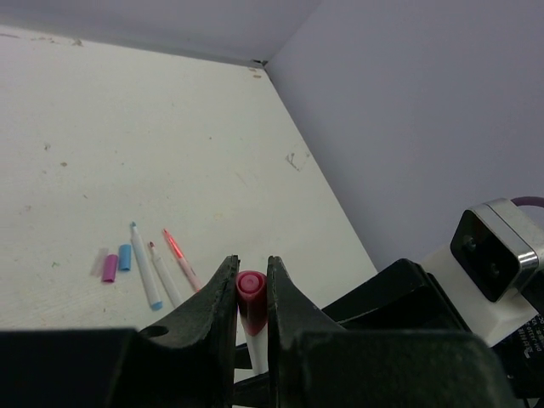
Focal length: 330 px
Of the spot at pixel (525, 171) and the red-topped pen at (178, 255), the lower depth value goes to the red-topped pen at (178, 255).
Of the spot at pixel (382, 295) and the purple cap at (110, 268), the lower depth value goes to the spot at pixel (382, 295).
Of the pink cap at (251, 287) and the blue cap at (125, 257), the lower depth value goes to the pink cap.
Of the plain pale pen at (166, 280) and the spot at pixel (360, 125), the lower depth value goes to the plain pale pen at (166, 280).
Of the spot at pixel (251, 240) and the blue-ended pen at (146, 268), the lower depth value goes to the blue-ended pen at (146, 268).
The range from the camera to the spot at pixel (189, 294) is 42.7 centimetres.
